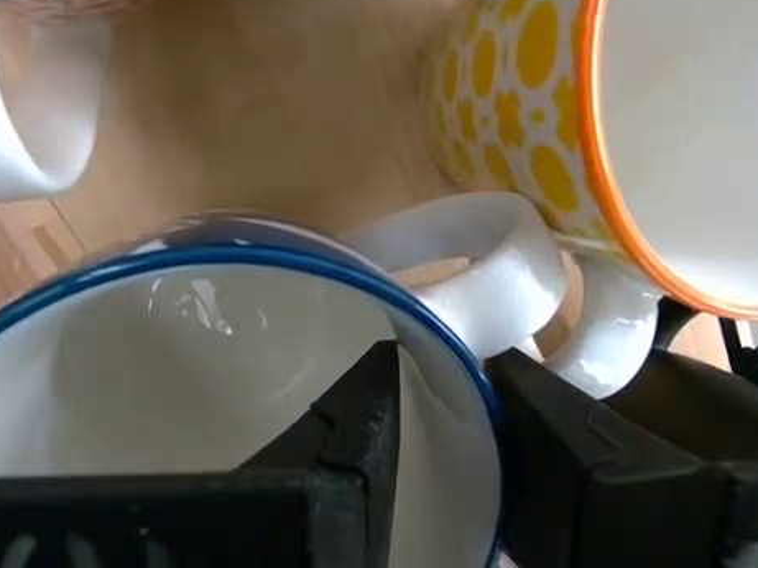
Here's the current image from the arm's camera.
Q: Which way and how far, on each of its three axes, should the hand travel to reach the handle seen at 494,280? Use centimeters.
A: right: 0.7 cm / up: 2.1 cm / back: 0.7 cm
